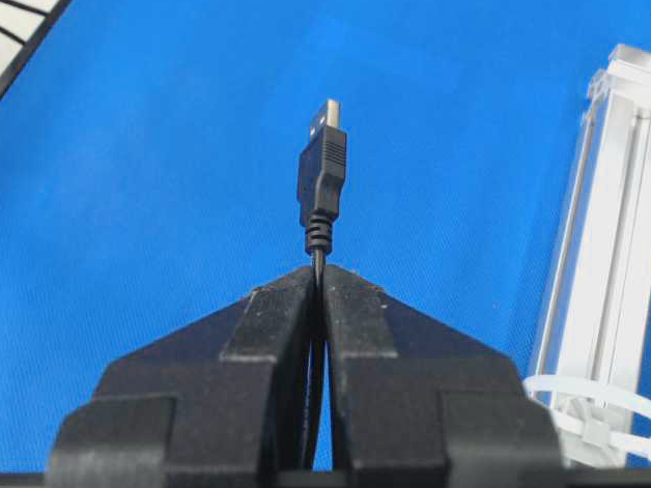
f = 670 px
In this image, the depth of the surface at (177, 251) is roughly 0.27 meters.
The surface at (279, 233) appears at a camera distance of 0.27 meters.
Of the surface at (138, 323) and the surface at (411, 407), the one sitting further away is the surface at (138, 323).
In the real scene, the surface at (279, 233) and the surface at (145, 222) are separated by 0.05 meters, point to point.
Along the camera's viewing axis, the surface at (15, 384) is 0.24 meters out.
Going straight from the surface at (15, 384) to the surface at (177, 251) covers 0.08 meters.
